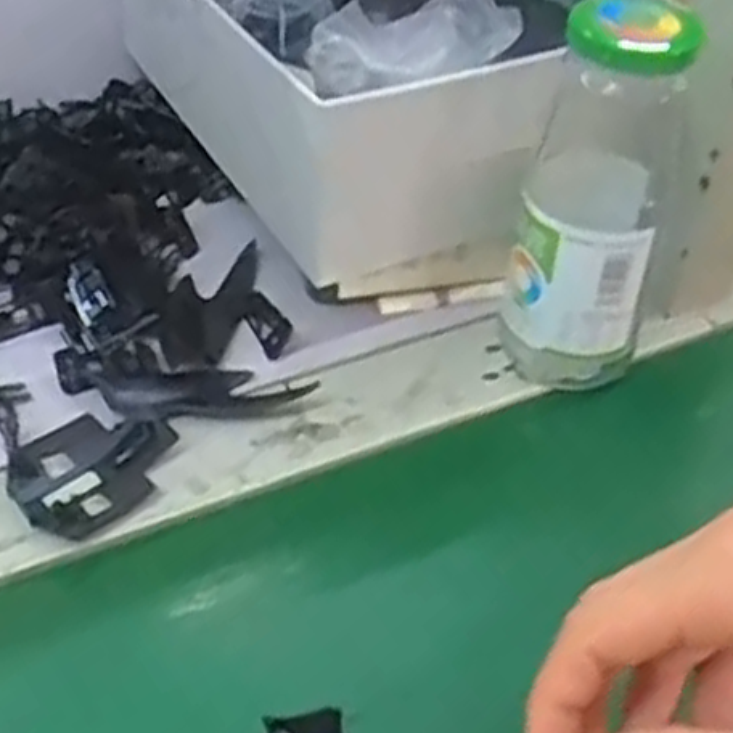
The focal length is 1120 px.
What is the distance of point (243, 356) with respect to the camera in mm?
499

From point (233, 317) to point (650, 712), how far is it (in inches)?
10.41

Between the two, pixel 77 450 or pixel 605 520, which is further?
pixel 605 520

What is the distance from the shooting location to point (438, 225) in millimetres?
497

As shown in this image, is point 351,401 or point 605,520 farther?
point 605,520

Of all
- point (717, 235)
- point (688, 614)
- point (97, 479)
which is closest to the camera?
point (688, 614)

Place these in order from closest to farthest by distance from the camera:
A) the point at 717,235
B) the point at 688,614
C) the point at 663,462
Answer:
the point at 688,614 → the point at 717,235 → the point at 663,462

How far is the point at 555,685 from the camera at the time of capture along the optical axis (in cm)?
30.3

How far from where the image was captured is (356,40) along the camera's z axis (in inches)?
16.84

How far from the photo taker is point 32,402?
1.542 ft

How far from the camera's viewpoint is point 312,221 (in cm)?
45.7

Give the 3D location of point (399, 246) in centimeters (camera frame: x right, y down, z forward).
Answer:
(1.4, -5.1, 48.1)

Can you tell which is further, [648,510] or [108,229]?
[648,510]

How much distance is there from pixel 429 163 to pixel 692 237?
0.420 feet

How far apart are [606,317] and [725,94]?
0.102 meters

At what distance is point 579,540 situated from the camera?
0.581 meters

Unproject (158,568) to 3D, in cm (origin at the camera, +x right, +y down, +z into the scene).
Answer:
(-8.3, 8.0, 44.9)

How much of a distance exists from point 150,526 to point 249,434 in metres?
0.060

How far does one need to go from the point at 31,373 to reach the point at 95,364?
2.8cm

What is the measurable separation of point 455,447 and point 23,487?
21.1cm

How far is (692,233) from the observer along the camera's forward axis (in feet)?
1.622

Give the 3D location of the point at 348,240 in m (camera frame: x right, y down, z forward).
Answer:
(-0.008, -0.051, 0.456)

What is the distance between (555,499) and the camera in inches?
22.61
